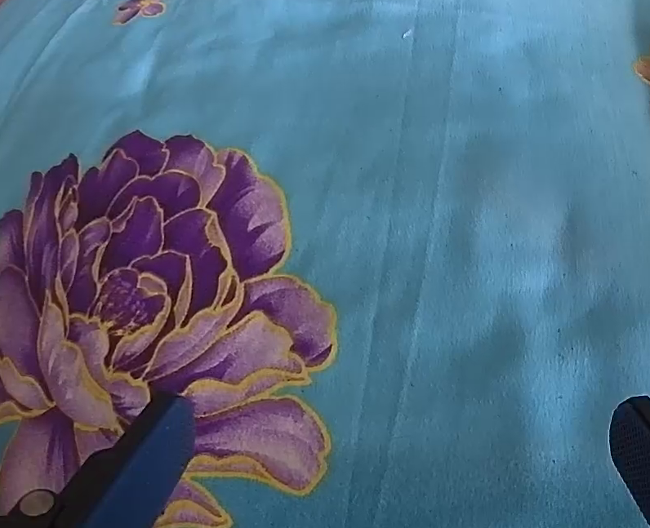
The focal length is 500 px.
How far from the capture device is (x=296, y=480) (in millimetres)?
145

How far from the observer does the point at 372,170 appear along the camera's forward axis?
19.8cm

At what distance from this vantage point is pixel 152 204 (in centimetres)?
20.5

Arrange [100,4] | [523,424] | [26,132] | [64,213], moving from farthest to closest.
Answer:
[100,4]
[26,132]
[64,213]
[523,424]

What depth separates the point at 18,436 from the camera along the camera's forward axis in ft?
0.54

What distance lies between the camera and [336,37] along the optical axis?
0.811 feet

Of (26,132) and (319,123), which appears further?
(26,132)

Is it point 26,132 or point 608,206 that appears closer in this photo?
point 608,206

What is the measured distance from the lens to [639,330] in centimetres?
14.8

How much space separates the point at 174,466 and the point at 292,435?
5.8 cm

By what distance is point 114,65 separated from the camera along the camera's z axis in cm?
26.6

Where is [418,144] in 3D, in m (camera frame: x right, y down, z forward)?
(0.038, -0.050, 0.202)

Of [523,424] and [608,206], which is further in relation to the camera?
[608,206]

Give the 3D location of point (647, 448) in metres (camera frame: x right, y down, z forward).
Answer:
(0.063, 0.038, 0.081)

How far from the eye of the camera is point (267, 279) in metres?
0.18

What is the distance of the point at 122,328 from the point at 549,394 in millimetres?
153

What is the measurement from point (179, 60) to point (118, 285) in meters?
0.14

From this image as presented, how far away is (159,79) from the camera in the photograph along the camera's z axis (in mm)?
251

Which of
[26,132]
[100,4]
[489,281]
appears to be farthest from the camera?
[100,4]

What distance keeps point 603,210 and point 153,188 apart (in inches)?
7.40

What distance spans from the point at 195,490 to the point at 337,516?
47mm

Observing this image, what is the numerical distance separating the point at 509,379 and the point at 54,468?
16.5 cm

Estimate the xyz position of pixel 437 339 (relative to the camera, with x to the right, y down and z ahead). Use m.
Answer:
(0.037, 0.025, 0.161)
